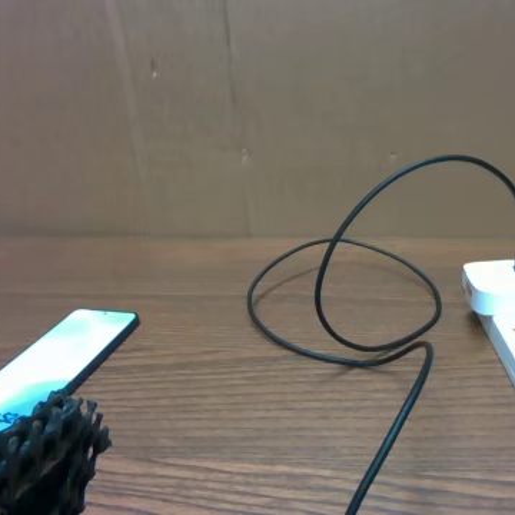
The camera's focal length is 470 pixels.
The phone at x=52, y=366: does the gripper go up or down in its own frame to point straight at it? down
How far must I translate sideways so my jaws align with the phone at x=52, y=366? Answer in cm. 23.6 to the left
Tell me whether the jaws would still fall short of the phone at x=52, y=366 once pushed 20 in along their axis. no
